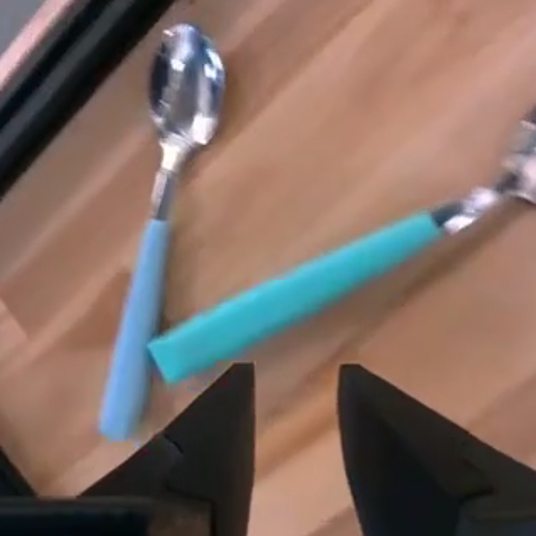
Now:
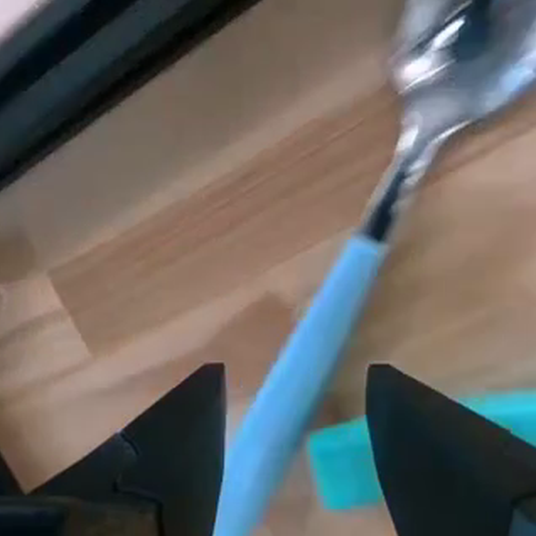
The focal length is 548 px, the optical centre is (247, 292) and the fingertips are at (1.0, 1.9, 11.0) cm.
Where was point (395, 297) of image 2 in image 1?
[183, 250]
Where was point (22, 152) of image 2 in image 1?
out of view
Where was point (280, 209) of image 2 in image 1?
[113, 215]
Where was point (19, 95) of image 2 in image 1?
out of view
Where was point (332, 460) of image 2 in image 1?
[161, 350]
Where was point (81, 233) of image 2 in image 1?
[13, 257]
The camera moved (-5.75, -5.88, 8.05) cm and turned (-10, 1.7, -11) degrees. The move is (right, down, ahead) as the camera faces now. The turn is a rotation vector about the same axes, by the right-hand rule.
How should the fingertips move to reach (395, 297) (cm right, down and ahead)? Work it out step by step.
Same point in image 1: (183, 250)
Lens distortion: small
With the camera's turn undone = (183, 250) rotated by (10, -1.7, 11) degrees = (183, 138)
Shift in x = 183 − 395 = -212 px
Pixels from centre = 183 − 247 = -64 px
Depth = (focal length × move right − pixels from centre × move ahead) / shift = (548 × (-5.75) − (-64) × 8.05) / (-212) = (-3151 − (-515.2)) / (-212) = -2635.8 / (-212) = 12.4 cm
Right of the camera = (x − centre x) × depth / focal length = (395 − 247) × 12.4 / 548 = 3.3 cm
Down from the camera = (y − centre y) × depth / focal length = (297 − 292) × 12.4 / 548 = 0.1 cm
From the fingertips = (right, down, depth) − fingertips = (3.3, 0.1, 12.4) − (1.0, 1.9, 11.0) = (2.3, -1.8, 1.4) cm
Between the fingers? no
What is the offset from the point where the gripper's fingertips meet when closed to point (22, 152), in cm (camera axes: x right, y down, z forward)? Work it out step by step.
Same point in image 1: out of view, so can't triangulate
Depth by eye ≈ 13.9 cm
Right of the camera = (x − centre x) × depth / focal length = (22 − 247) × 13.9 / 548 = -5.7 cm
Down from the camera = (y − centre y) × depth / focal length = (152 − 292) × 13.9 / 548 = -3.6 cm
From the fingertips = (right, down, depth) − fingertips = (-5.7, -3.6, 13.9) − (1.0, 1.9, 11.0) = (-6.7, -5.5, 2.9) cm
Between the fingers? no
